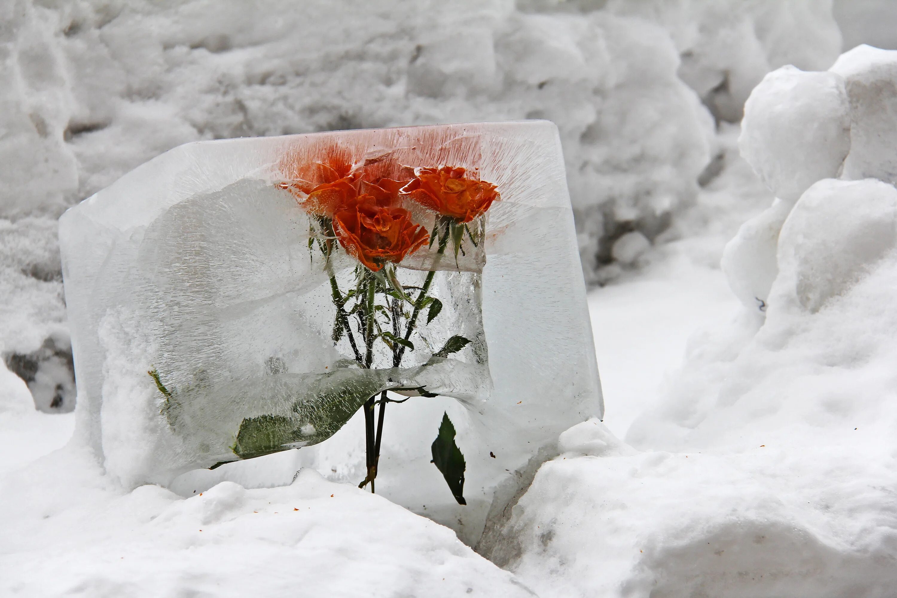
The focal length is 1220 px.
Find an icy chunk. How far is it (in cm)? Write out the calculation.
Pixel: (298, 296)
Opposite edges: (69, 314), (585, 305)
Size in pixels = sqrt((585 - 69)**2 + (314 - 305)**2) = 516 px
Real size ~ 31.5 cm
Depth = focal length * real size / size in pixels = 1220 * 31.5 / 516 = 74.5 cm
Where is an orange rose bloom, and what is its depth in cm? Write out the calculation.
Pixel: (451, 193)
Opposite edges: (408, 183), (499, 198)
Size in pixels = sqrt((499 - 408)**2 + (198 - 183)**2) = 92 px
Real size ~ 5.4 cm
Depth = focal length * real size / size in pixels = 1220 * 5.4 / 92 = 71.6 cm
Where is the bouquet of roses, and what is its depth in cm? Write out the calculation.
Pixel: (379, 245)
Opposite edges: (382, 156), (460, 500)
Size in pixels = sqrt((460 - 382)**2 + (500 - 156)**2) = 353 px
Real size ~ 21.0 cm
Depth = focal length * real size / size in pixels = 1220 * 21.0 / 353 = 72.6 cm
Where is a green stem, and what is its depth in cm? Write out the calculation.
Pixel: (367, 365)
Opposite edges: (369, 272), (372, 492)
Size in pixels = sqrt((372 - 369)**2 + (492 - 272)**2) = 220 px
Real size ~ 13.6 cm
Depth = focal length * real size / size in pixels = 1220 * 13.6 / 220 = 75.4 cm
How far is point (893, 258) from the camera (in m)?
0.853
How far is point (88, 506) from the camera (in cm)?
73.8
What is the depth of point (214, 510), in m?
0.675
